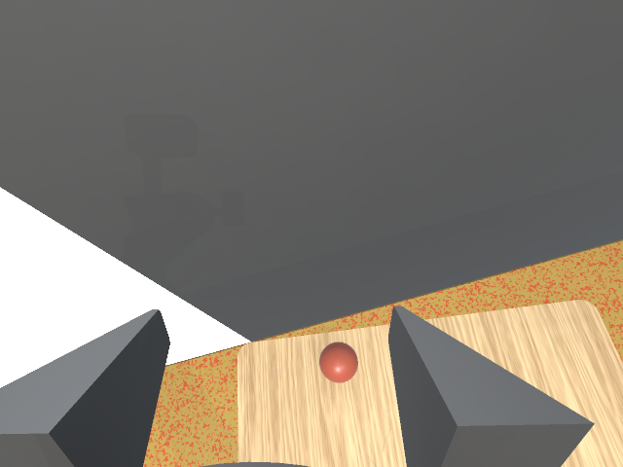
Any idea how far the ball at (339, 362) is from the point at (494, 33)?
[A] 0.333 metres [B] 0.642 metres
[A]
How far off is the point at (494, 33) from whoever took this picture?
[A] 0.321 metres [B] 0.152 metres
[A]
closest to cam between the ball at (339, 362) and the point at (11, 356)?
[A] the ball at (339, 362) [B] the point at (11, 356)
[A]
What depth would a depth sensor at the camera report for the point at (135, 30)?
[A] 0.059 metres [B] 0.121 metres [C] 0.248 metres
[C]
